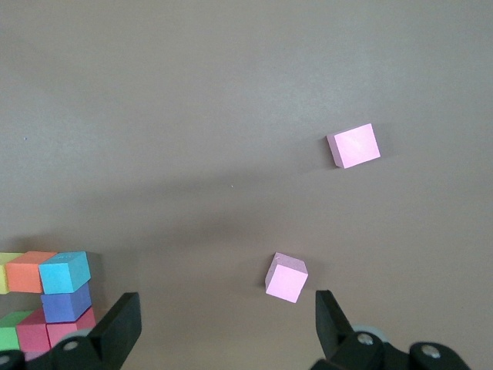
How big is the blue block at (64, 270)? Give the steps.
True size ≈ 7.9 cm
Endpoints: (61, 253), (68, 292)
Size in the image = √((68 - 61)² + (292 - 253)²) = 40 px
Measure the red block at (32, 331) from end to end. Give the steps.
True size ≈ 7.1 cm
Endpoints: (29, 316), (36, 351)
Size in the image = √((36 - 29)² + (351 - 316)²) = 36 px
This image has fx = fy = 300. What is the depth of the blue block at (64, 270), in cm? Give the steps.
Depth = focal length · true size / size in the image = 300 · 7.9 / 40 = 59.2 cm
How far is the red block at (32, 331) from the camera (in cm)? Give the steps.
Depth = focal length · true size / size in the image = 300 · 7.1 / 36 = 59.2 cm
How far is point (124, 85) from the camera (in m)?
0.55
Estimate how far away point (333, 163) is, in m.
0.56
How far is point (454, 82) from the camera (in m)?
0.52
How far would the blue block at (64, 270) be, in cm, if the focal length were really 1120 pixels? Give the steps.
Depth = focal length · true size / size in the image = 1120 · 7.9 / 40 = 221.2 cm
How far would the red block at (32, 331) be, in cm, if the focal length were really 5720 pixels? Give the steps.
Depth = focal length · true size / size in the image = 5720 · 7.1 / 36 = 1128.1 cm
